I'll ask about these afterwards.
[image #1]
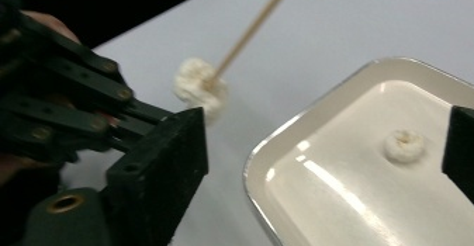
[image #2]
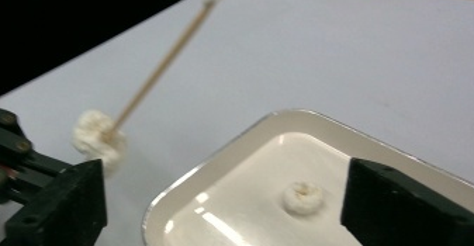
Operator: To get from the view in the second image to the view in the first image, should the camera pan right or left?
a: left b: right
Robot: a: left
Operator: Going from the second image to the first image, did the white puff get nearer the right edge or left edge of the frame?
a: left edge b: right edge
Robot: b: right edge
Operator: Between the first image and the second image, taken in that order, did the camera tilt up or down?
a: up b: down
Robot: a: up
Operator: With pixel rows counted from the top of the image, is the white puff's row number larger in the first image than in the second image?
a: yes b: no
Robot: b: no
